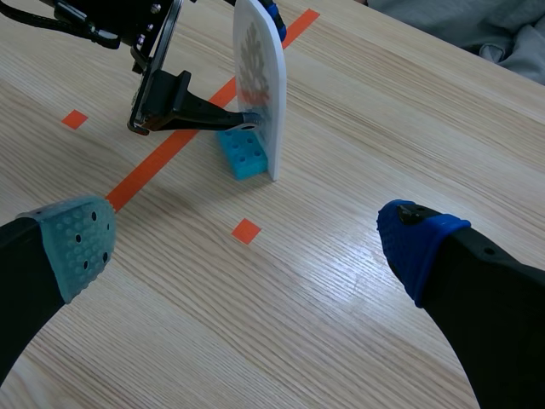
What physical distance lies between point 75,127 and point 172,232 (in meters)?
0.159

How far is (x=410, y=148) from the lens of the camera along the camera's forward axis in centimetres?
37.5

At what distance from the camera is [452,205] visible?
0.346 meters

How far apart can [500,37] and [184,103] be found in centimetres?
63.8

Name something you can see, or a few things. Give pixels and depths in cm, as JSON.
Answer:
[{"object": "card", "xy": [260, 76], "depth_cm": 26.2}]

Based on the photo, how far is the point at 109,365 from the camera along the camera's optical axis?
0.245 meters

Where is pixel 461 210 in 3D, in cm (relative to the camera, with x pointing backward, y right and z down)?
(-34.4, 19.1, 0.8)

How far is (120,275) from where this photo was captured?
0.276 meters

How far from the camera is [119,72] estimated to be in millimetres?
379

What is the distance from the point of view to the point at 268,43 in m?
0.229

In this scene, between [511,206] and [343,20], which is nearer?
[511,206]

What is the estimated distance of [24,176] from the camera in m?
0.307

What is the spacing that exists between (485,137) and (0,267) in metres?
0.457

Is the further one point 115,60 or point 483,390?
point 115,60

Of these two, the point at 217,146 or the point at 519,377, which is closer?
the point at 519,377

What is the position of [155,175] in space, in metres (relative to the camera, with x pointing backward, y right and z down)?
(-0.324, -0.119, -0.027)

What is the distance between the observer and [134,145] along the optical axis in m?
0.336

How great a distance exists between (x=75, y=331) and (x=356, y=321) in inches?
8.81
